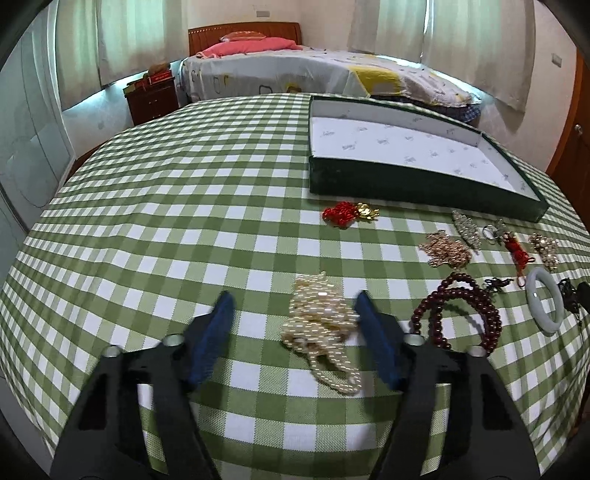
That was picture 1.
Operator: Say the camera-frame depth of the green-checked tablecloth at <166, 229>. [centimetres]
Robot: 16.0 centimetres
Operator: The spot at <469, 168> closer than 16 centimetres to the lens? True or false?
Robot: false
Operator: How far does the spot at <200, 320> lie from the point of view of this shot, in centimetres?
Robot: 8.4 centimetres
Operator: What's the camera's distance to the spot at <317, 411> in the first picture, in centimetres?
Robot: 8.5 centimetres
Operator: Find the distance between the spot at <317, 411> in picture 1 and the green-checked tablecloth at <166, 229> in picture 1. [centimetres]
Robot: 16.2 centimetres
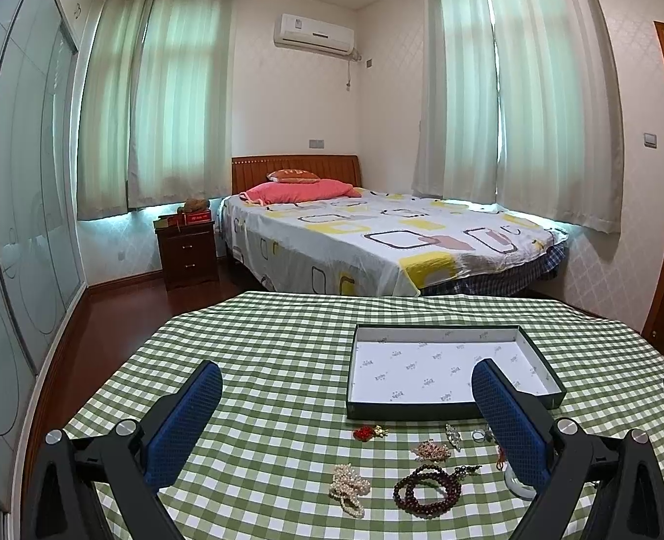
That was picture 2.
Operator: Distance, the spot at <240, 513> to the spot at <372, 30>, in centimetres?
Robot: 358.2 centimetres
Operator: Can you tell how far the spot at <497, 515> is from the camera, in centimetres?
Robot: 19.8 centimetres
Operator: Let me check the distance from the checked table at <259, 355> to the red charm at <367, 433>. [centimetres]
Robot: 25.6 centimetres
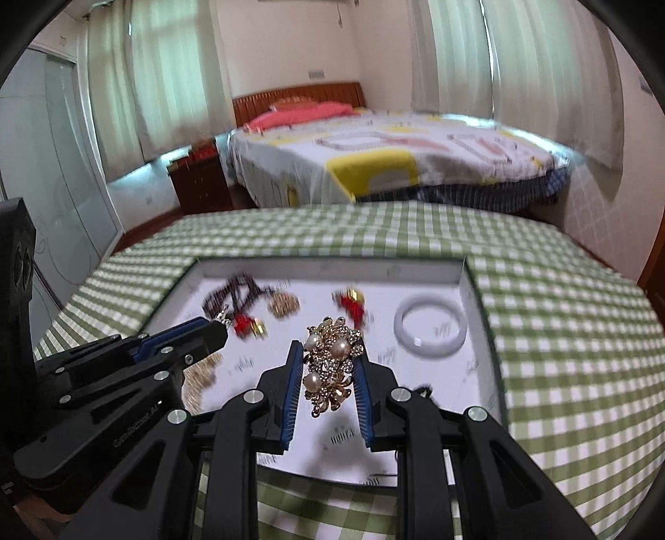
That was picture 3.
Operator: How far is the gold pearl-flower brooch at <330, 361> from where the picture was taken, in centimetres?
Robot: 12.0 centimetres
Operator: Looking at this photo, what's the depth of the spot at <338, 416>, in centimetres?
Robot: 16.9 centimetres
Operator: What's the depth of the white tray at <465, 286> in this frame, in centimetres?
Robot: 22.8 centimetres
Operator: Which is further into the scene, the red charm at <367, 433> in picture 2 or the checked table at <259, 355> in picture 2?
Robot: the checked table
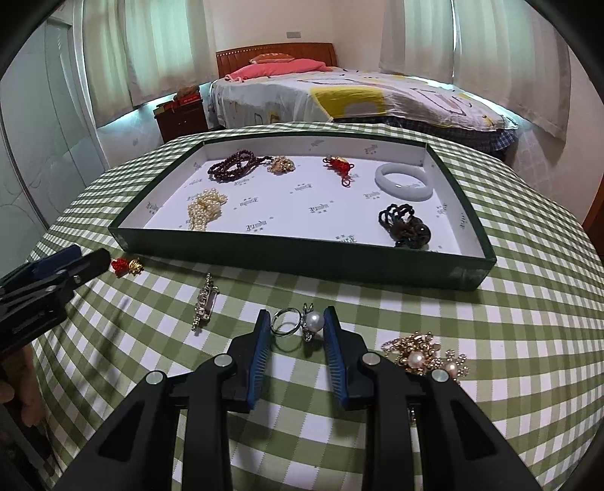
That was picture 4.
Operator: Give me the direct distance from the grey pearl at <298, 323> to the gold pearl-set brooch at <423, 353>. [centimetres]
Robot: 7.5 centimetres
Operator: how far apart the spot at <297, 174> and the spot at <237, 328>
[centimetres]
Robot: 18.9 centimetres
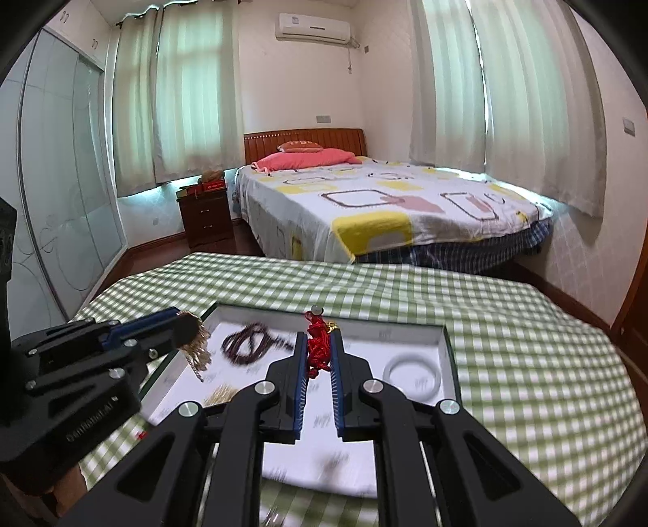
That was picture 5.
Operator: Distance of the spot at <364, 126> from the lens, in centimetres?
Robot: 245.6 centimetres
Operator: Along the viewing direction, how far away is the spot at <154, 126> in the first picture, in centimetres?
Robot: 34.5 centimetres
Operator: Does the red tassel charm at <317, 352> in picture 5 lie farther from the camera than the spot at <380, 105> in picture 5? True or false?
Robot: false
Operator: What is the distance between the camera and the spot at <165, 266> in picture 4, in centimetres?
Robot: 17.9 centimetres
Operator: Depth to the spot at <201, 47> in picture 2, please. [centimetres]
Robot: 185.0 centimetres
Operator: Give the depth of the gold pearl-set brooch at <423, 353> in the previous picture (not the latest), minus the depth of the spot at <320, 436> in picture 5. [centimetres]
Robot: -10.3 centimetres
